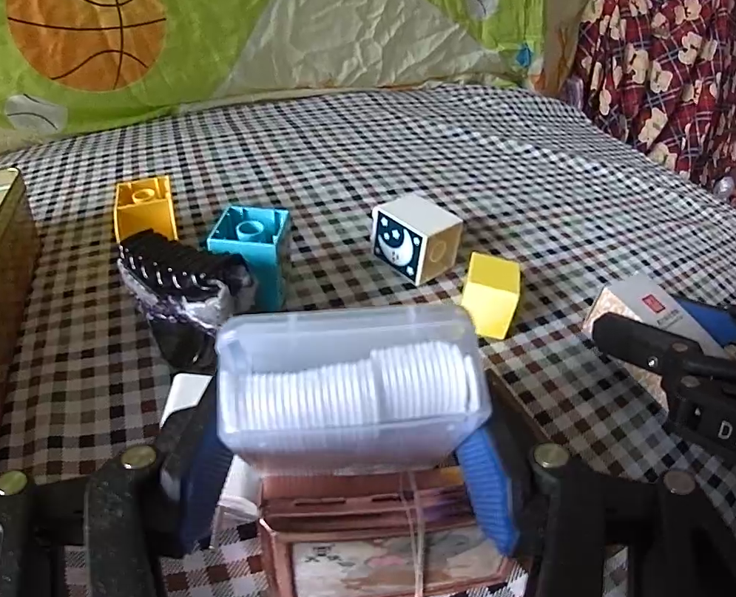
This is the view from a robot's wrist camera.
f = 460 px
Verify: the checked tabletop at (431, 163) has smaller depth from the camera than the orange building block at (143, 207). No
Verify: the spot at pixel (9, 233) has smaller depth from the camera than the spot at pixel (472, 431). No
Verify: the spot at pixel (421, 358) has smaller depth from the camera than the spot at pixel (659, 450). Yes
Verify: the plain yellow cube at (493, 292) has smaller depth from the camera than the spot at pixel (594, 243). Yes
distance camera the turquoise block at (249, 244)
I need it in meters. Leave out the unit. 0.187
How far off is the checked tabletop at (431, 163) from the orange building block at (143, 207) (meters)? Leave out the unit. 0.246
